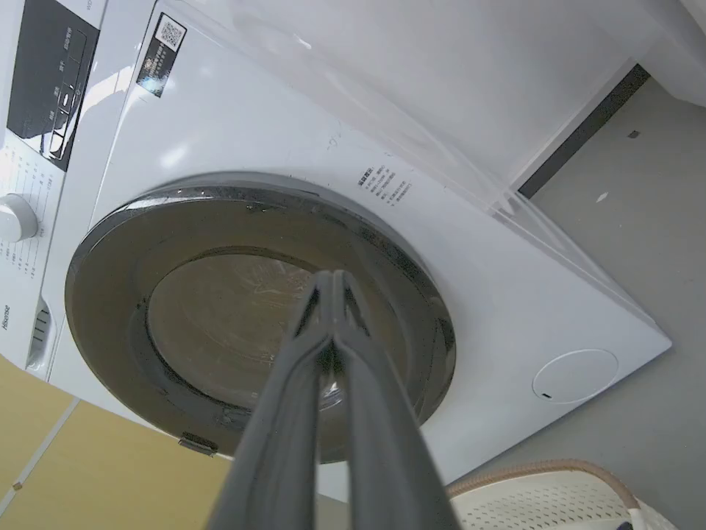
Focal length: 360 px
estimated 3D distance, pixel (x=385, y=276) to pixel (x=653, y=239): 20.1 inches
the door at (x=107, y=294) or pixel (x=629, y=330) in front: the door at (x=107, y=294)
pixel (x=547, y=104) camera range: 31.3 inches
depth to pixel (x=385, y=276): 14.9 inches
farther from camera (pixel (x=653, y=239) vs pixel (x=30, y=27)): pixel (x=653, y=239)
